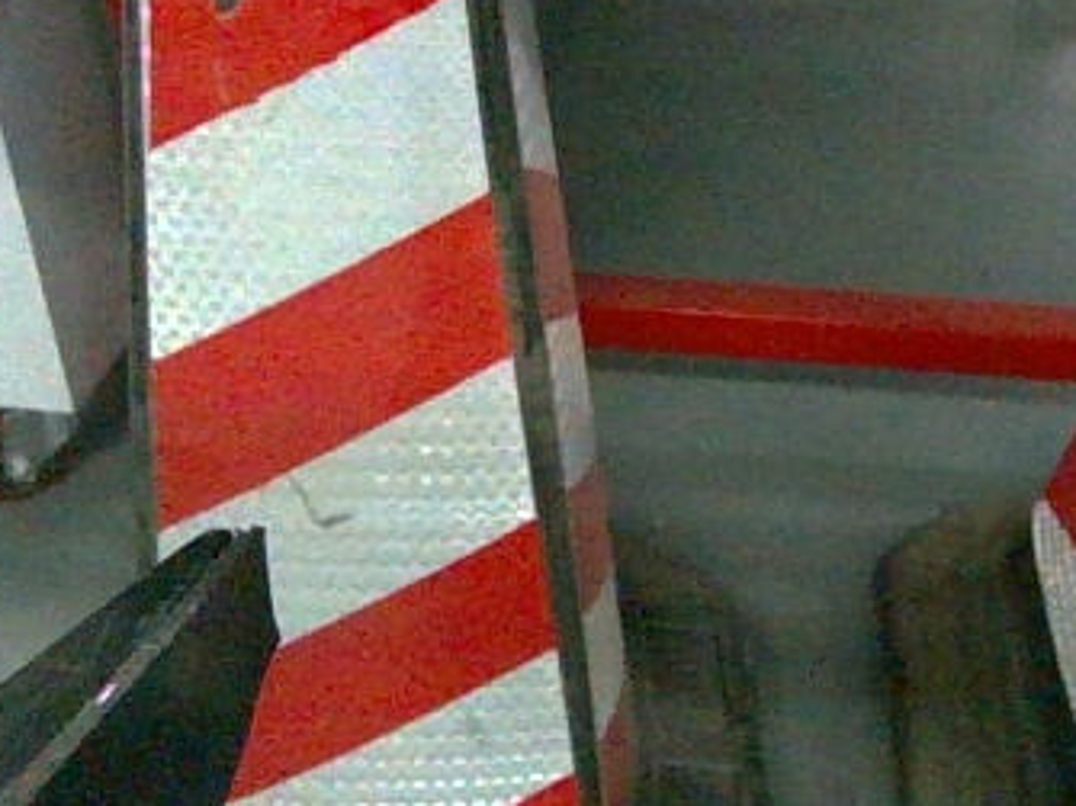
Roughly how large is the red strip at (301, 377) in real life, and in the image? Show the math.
Actual size ≈ 13.5 cm
Opposite edges: (156, 451), (500, 277)
Apparent size = √((500 - 156)² + (451 - 277)²) = 386 px
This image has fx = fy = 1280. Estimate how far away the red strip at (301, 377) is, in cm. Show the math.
Distance from the camera = focal length × actual size / apparent size = 1280 × 13.5 / 386 = 44.8 cm
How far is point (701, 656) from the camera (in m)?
0.73
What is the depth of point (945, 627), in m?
0.80
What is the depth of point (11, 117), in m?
0.74
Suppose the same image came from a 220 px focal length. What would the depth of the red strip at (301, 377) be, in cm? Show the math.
Distance from the camera = focal length × actual size / apparent size = 220 × 13.5 / 386 = 7.7 cm
